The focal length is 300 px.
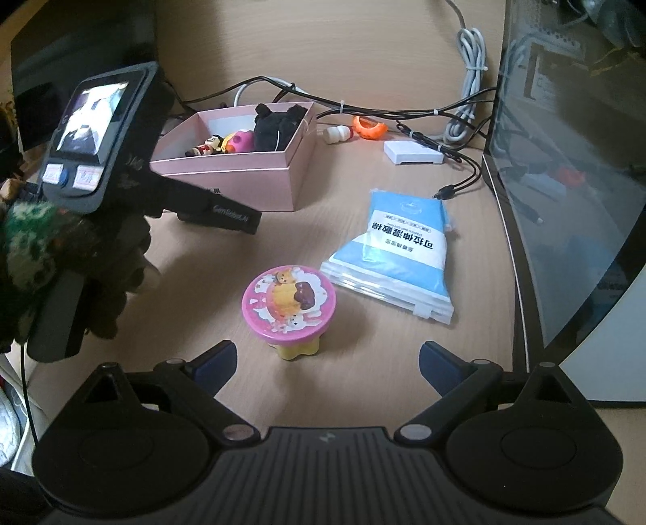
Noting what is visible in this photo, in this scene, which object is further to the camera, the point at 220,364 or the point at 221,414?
the point at 220,364

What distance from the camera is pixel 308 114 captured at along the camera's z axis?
0.34 metres

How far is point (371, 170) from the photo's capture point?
14.34 inches

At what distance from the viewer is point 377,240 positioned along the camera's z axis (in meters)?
0.21

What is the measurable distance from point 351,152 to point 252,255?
23.4cm

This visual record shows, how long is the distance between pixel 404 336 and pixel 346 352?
0.04 metres

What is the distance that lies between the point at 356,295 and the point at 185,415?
0.576 feet

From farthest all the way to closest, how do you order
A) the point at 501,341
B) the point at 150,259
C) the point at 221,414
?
the point at 150,259, the point at 501,341, the point at 221,414

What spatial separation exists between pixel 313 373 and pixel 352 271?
75mm

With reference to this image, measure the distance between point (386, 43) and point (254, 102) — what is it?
0.26 metres

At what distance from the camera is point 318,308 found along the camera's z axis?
16.6 cm

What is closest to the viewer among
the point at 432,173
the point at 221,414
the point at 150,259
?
the point at 221,414

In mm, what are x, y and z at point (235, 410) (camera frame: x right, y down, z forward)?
(-58, 83, 167)

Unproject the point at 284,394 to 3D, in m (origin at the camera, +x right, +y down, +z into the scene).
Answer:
(-0.028, 0.073, 0.175)

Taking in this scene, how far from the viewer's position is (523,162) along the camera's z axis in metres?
0.23

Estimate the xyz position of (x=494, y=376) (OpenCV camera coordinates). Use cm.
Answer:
(4.9, 3.0, 7.6)

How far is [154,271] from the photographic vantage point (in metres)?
0.19

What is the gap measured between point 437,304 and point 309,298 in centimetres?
8.7

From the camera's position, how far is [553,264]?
0.15 metres

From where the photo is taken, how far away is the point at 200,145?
38.5 centimetres

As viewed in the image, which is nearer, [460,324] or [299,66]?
[460,324]

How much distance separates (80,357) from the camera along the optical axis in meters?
0.18
